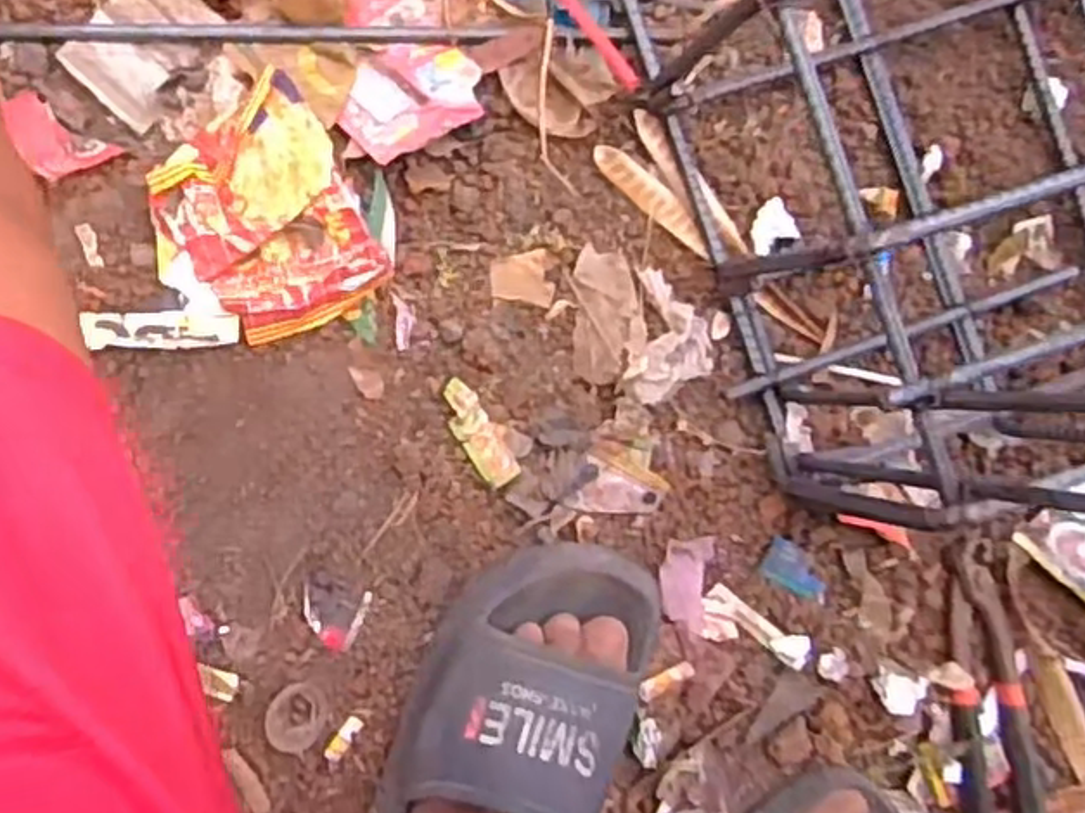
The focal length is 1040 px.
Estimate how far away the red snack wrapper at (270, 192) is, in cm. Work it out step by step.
Edge pixels: (196, 133), (351, 313)
True span ≈ 12.5 cm
Apparent span = sqrt((351 - 196)^2 + (313 - 133)^2) = 238 px
Depth = focal length * true span / apparent span = 1040 * 12.5 / 238 = 54.6 cm
